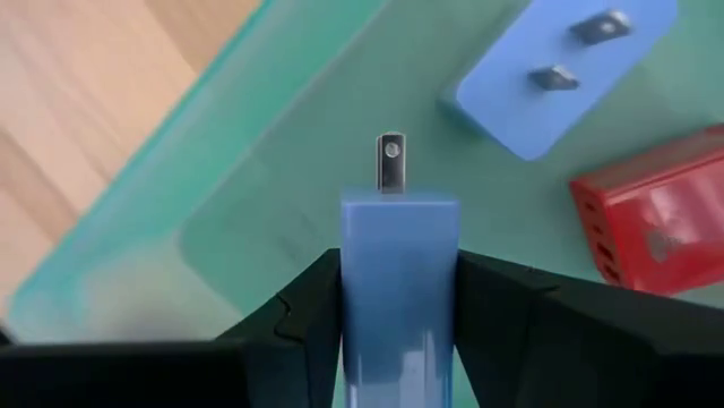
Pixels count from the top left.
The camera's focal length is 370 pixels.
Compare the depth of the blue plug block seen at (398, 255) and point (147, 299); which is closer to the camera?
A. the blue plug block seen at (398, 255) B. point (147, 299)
A. the blue plug block seen at (398, 255)
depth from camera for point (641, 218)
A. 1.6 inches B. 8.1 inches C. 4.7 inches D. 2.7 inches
C. 4.7 inches
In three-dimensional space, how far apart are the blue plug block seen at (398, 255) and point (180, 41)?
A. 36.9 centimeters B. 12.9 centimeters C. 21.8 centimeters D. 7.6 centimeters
B. 12.9 centimeters
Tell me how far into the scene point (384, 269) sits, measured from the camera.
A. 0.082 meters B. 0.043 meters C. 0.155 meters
A. 0.082 meters
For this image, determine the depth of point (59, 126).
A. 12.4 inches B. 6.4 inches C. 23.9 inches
B. 6.4 inches
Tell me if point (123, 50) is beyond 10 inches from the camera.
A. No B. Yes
A. No
